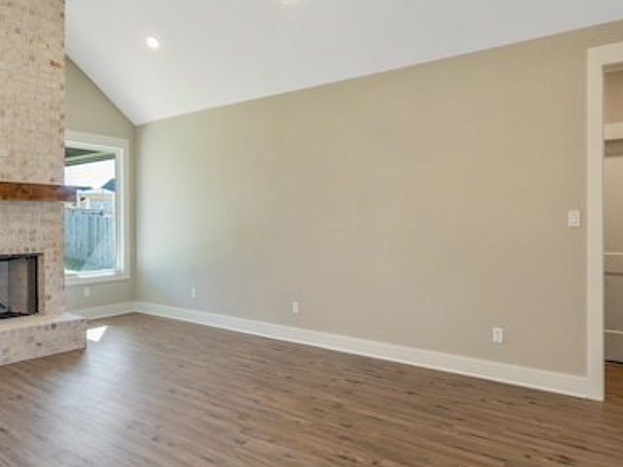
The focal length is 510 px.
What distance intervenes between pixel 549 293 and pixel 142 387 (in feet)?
10.4

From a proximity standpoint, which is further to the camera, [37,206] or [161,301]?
[161,301]

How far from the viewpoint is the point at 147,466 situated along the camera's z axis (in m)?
2.57

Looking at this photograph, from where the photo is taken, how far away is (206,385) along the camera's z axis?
390 centimetres

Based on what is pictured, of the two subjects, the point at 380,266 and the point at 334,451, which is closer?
the point at 334,451

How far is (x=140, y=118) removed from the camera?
22.0ft

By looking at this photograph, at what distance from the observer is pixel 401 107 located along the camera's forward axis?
4.68 meters

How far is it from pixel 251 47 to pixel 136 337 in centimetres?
328

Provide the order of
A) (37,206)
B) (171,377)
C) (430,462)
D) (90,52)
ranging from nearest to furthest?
(430,462)
(171,377)
(37,206)
(90,52)

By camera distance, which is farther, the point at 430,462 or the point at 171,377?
the point at 171,377

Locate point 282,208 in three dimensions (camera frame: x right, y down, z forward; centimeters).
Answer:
(-33, -27, 547)

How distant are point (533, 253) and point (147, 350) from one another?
11.6ft

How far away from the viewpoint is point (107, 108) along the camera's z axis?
6545 mm

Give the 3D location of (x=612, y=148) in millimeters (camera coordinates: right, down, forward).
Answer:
(2754, -783, 5077)

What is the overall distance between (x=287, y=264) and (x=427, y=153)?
1.86 meters

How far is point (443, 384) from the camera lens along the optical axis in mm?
4138

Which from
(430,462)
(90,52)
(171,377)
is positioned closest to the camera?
(430,462)

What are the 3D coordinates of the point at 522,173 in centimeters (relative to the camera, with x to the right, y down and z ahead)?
(161, -47, 416)

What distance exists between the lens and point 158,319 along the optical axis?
20.8 ft

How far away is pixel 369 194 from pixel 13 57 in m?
3.66

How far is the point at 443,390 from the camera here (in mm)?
3984

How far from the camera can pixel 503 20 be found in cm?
402

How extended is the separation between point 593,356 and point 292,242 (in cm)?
280
